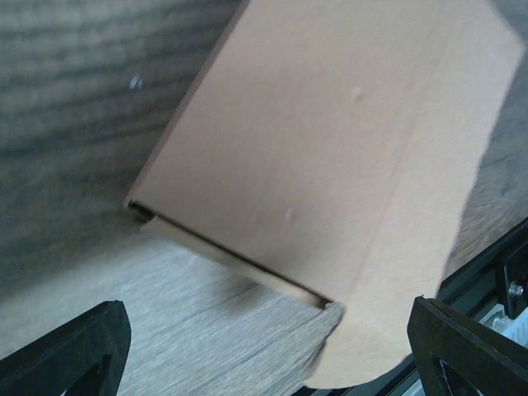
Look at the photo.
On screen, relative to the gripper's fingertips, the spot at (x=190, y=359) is lower.
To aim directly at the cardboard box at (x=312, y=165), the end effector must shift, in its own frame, up.
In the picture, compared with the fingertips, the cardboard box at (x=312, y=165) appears higher.
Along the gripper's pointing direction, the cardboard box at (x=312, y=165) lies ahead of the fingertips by 5.0 centimeters.
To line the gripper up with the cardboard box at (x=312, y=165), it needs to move 1.7 centimeters right.
